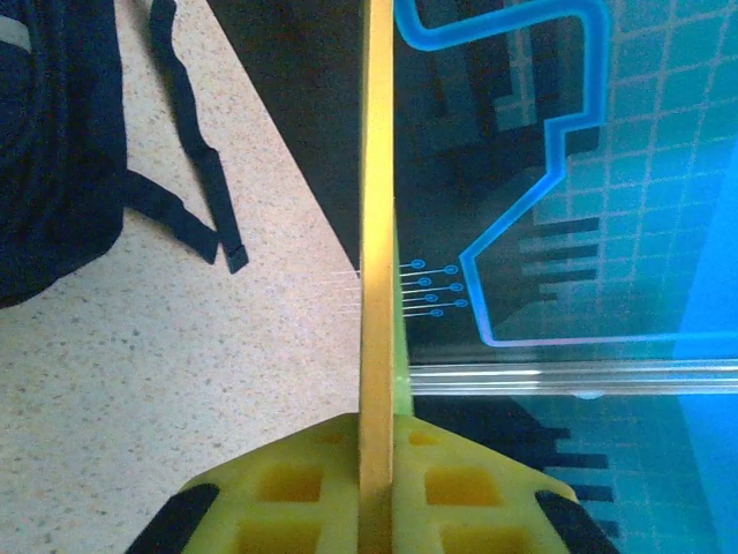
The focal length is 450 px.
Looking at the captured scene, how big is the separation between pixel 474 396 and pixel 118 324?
624mm

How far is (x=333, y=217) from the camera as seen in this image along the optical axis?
0.527m

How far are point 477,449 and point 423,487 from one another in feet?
0.050

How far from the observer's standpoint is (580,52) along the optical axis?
0.352 meters

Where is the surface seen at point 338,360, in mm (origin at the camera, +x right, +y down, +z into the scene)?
(-36, 99, 528)

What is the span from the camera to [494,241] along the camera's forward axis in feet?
1.737

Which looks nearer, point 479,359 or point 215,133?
point 215,133

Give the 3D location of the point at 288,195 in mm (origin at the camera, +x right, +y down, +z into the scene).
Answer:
(-80, -81, 450)

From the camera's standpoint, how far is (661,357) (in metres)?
0.670

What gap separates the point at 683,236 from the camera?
0.482 meters

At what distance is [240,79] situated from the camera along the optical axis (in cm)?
38.8

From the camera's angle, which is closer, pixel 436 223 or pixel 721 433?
pixel 436 223

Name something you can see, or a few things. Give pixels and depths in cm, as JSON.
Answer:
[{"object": "yellow-orange book", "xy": [378, 173], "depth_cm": 8.1}]

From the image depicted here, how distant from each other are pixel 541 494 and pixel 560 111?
40.2 cm

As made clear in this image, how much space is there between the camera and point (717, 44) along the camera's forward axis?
0.335 meters

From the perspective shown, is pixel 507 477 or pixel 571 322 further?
pixel 571 322

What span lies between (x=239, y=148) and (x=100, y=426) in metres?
0.238

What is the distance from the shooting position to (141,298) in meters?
0.270
